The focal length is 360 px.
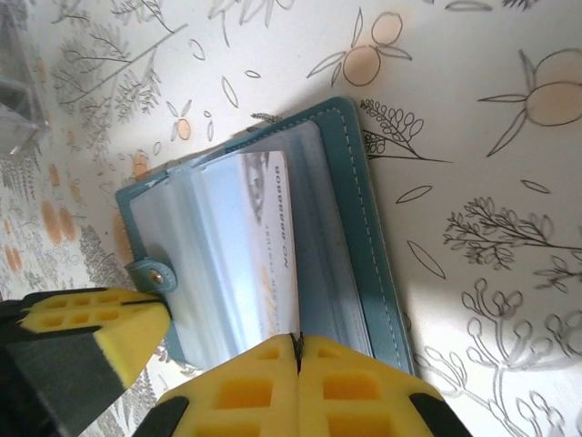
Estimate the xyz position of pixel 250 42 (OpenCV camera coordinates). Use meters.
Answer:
(-0.015, -0.061, 0.122)

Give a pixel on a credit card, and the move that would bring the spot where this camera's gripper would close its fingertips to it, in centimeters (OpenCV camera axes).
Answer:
(273, 237), offset (-0.7, -3.0, 1.3)

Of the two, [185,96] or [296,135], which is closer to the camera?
[296,135]

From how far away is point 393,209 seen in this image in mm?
103

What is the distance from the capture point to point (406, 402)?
60 millimetres

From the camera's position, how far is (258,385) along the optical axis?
71 millimetres

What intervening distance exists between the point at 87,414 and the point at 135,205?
0.103 m

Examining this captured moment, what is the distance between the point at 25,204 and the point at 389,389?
40.6 cm

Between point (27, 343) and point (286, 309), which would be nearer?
point (286, 309)

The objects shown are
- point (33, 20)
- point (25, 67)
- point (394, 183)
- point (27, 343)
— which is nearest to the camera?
point (394, 183)

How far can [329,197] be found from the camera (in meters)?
0.110

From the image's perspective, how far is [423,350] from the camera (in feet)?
0.350

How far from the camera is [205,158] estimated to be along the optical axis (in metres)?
0.149

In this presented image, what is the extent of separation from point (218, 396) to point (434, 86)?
0.085 meters

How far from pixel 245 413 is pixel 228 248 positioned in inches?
3.59

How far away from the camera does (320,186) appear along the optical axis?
0.362 ft

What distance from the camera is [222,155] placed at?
141 mm

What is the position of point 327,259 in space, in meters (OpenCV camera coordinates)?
(0.011, 0.013, 0.114)
